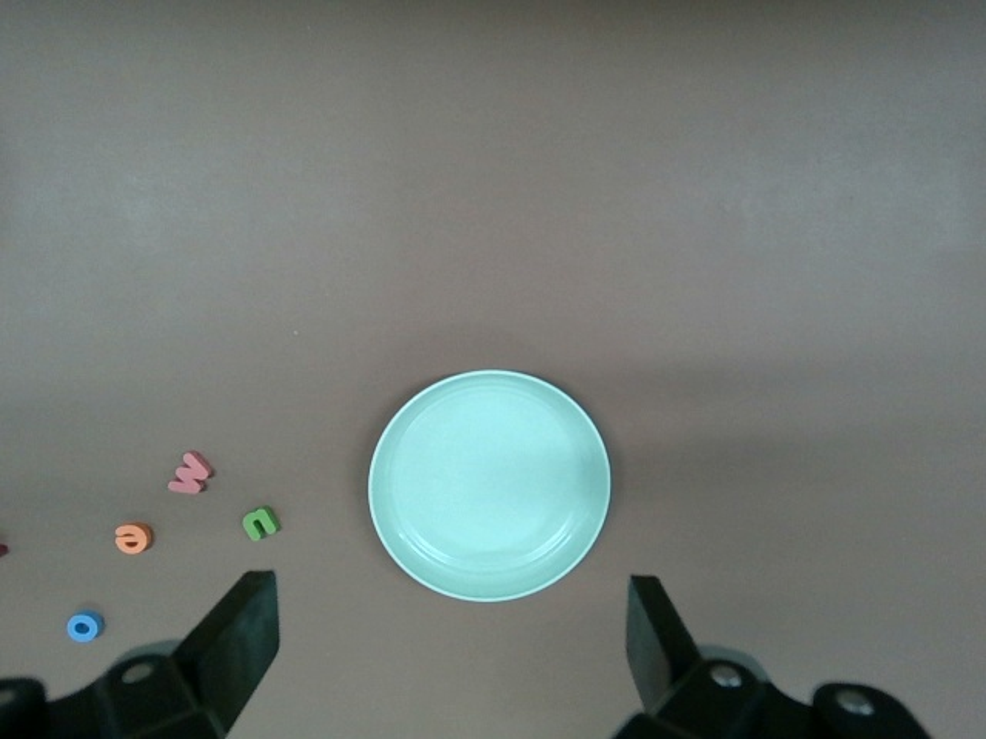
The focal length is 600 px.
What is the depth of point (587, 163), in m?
0.48
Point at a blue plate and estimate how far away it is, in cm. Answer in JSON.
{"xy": [490, 465], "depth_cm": 50.8}
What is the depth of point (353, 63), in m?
0.45
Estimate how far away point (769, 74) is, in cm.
47.6
